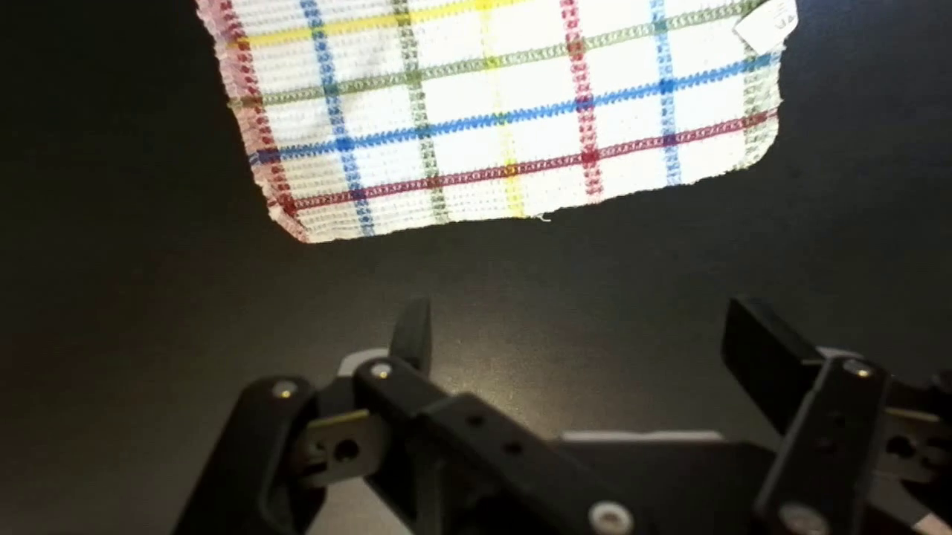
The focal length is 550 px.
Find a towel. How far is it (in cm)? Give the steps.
Pixel: (505, 111)
Opposite edges: (238, 121), (779, 121)
Size in pixels = 779 - 238 = 541 px
Real size ≈ 28.8 cm
Depth = focal length * real size / size in pixels = 550 * 28.8 / 541 = 29.3 cm
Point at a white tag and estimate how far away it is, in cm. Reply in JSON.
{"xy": [765, 27], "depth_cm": 26.7}
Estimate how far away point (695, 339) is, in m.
0.357
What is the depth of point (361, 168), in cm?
29.9
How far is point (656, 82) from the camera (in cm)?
28.3
